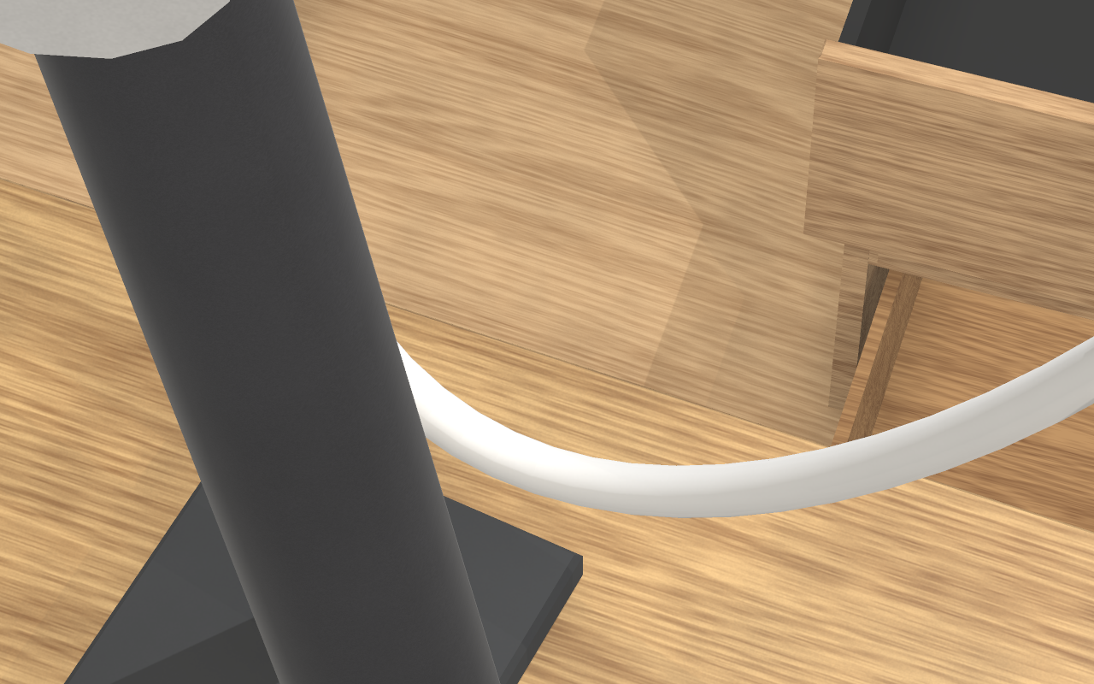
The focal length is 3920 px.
Is the point at (123, 631) at less than 480 mm from the camera?
a) No
b) Yes
-> a
Am I right that the point at (461, 30) is closer to the camera than the point at (425, 415), or not?
a) No
b) Yes
-> a
When you look at this photo, can you tell me which of the two, the point at (753, 142) or the point at (155, 224), is positioned farther away from the camera that took it?
a) the point at (155, 224)
b) the point at (753, 142)
-> b
If you measured straight from the point at (753, 142) to the point at (738, 682) with a ruler, what would you get?
a) 4364 mm
b) 1289 mm
c) 2372 mm
d) 701 mm
-> b
